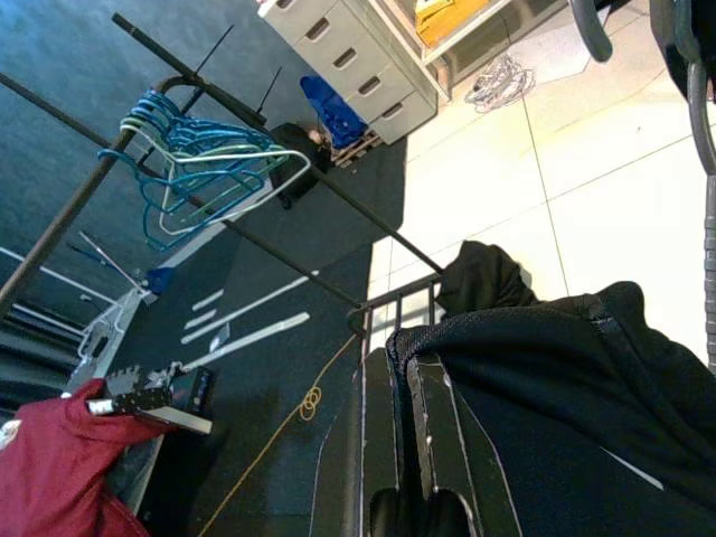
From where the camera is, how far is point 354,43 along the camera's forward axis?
160.8cm

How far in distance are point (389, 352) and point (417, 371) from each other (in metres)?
0.023

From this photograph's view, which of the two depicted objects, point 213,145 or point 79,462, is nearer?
point 213,145

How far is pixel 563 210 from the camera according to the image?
1.128 metres

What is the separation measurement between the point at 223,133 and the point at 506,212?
2.730ft

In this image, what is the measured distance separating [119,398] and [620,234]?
140.4 cm

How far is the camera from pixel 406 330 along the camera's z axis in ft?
0.395

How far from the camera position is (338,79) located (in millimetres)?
1727

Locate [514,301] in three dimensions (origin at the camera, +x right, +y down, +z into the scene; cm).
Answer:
(34.9, 7.7, 104.3)

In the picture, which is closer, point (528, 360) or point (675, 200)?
point (528, 360)

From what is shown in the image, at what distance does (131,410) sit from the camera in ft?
4.398

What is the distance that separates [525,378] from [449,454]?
5.6 cm

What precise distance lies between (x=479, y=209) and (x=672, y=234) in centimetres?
52.7

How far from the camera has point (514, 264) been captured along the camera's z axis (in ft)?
3.530

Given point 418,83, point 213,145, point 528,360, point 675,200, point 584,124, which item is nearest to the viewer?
point 528,360

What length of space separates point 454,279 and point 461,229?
311 millimetres

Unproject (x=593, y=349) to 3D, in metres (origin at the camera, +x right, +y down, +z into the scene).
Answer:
(0.064, 0.022, 0.125)

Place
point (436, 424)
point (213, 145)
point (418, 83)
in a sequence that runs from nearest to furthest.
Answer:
point (436, 424) → point (213, 145) → point (418, 83)

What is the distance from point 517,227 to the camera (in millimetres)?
1202

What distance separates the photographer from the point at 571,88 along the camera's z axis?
1347 millimetres

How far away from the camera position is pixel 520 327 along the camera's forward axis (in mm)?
116

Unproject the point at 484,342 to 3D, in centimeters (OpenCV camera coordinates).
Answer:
(3.0, 1.8, 11.1)

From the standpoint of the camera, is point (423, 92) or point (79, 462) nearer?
point (79, 462)
